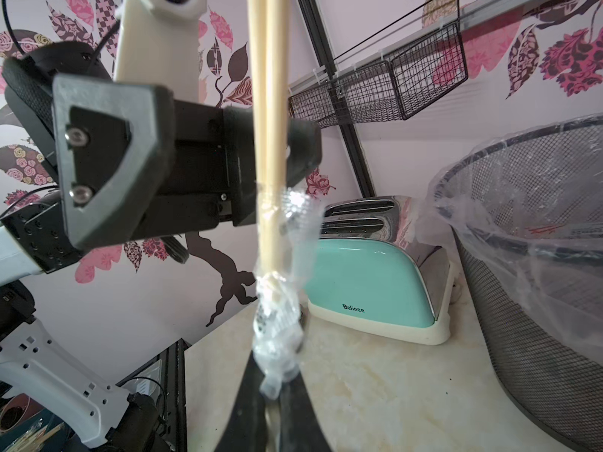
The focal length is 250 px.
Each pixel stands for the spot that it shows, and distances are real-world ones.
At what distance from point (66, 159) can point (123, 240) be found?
0.120ft

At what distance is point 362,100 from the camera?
2.266 feet

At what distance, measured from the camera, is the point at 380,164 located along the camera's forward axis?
793mm

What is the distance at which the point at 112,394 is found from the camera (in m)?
0.37

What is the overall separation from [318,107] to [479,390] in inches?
26.10

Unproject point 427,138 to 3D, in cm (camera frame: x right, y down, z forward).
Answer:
(28.8, -19.2, 62.1)

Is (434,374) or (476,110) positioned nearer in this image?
(434,374)

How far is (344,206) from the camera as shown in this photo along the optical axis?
1.840ft

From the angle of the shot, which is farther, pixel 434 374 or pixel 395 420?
pixel 434 374

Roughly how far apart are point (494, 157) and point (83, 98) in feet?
1.39

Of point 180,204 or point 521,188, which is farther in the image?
point 521,188

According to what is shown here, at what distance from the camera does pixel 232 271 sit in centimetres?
75.6

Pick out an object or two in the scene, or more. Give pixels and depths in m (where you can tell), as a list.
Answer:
- clear packaging [278, 313]
- mint toaster [371, 274]: 0.438 m

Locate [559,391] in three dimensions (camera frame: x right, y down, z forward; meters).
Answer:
(0.250, 0.151, 0.286)

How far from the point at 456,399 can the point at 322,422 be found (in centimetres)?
19.8

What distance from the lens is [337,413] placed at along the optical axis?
0.43 metres

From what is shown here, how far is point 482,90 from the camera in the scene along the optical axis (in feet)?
1.60

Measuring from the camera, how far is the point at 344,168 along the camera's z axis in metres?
0.85
